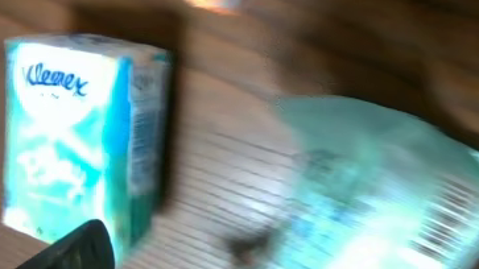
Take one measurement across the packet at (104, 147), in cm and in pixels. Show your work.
Actual size: about 5.3 cm
Edge pixels: (7, 139), (160, 152)
Size in pixels = sqrt((160 - 7)^2 + (152 - 139)^2) = 154 px
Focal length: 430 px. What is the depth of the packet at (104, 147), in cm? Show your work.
Depth = focal length * actual size / size in pixels = 430 * 5.3 / 154 = 14.8 cm
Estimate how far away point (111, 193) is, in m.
0.142
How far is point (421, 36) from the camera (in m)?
0.141
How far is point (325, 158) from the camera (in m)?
0.114
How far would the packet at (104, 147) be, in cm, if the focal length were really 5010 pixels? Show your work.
Depth = focal length * actual size / size in pixels = 5010 * 5.3 / 154 = 172.4 cm
